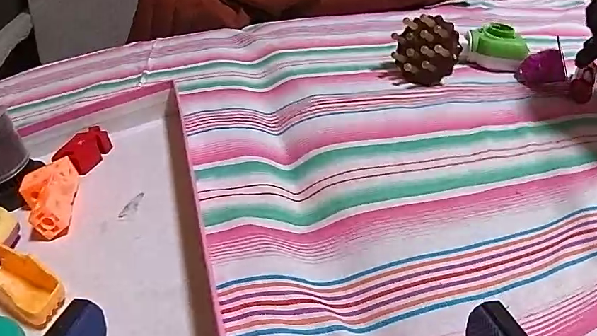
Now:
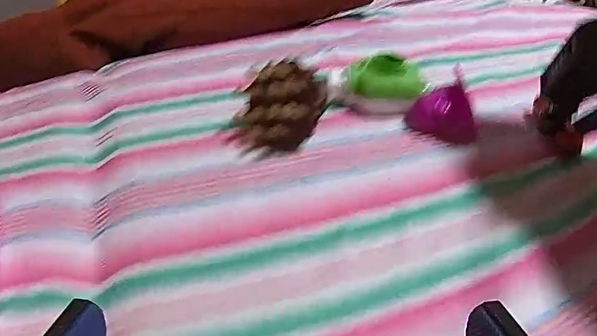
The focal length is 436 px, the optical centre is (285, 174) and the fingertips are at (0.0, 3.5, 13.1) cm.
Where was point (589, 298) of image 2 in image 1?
out of view
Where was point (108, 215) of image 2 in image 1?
[290, 118]
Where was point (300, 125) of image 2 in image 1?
[443, 64]
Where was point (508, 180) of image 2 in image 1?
out of view
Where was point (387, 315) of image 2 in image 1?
[526, 182]
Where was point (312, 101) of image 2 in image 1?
[452, 46]
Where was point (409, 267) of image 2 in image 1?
[535, 158]
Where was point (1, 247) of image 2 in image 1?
[191, 136]
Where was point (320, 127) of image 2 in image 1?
[453, 73]
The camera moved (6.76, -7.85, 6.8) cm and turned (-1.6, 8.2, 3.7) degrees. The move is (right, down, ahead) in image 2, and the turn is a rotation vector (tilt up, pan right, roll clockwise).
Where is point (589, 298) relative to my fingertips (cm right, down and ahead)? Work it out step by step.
In image 1: out of view, so can't triangulate
Depth ≈ 19.1 cm
Right of the camera ≈ 16.9 cm
Down from the camera ≈ 6.9 cm
Offset = (right, down, depth) − fingertips = (16.9, 6.9, 19.1) − (0.0, 3.5, 13.1) = (16.9, 3.4, 6.0) cm
Between the fingers? no
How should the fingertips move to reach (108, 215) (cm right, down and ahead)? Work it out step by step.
In image 1: (290, 118)
Lens distortion: too large to triangulate
Depth ≈ 26.5 cm
Right of the camera ≈ -11.4 cm
Down from the camera ≈ 2.7 cm
Offset = (right, down, depth) − fingertips = (-11.4, 2.7, 26.5) − (0.0, 3.5, 13.1) = (-11.4, -0.8, 13.4) cm
Between the fingers? no
